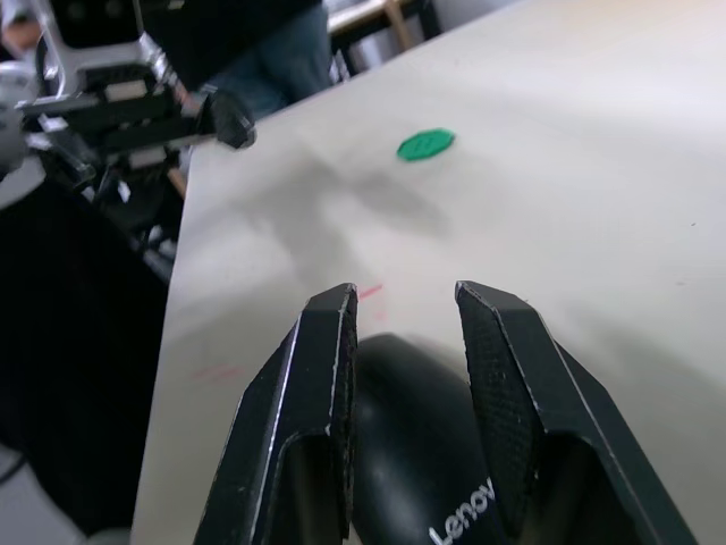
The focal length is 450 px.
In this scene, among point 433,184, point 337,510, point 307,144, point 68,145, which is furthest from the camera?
point 307,144

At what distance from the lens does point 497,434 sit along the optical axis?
0.238 feet

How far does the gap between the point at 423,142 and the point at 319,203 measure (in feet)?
0.337

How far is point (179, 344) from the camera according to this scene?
27.1 centimetres

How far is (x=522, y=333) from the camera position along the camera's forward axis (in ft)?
0.230

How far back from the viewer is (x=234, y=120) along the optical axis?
8.67 inches

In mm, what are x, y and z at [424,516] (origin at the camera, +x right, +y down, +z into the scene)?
(14, 57, 101)

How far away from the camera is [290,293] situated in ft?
0.898

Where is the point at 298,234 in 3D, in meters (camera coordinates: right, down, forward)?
(-0.048, -0.023, 0.331)

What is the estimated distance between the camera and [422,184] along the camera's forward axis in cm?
32.6

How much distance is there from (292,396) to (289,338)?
1.2 cm

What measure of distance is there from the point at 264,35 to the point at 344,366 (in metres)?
0.846

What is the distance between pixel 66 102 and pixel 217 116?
68mm

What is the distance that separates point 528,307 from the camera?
76 millimetres

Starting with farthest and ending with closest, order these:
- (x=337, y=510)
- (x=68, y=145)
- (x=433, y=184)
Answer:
(x=433, y=184)
(x=68, y=145)
(x=337, y=510)

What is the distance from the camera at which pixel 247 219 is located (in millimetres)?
384

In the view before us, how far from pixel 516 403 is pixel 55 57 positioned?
25.0 centimetres

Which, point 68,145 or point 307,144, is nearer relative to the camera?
point 68,145

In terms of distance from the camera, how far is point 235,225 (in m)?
0.384

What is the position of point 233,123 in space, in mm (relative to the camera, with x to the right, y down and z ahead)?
(-69, -75, 235)

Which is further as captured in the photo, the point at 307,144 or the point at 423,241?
the point at 307,144
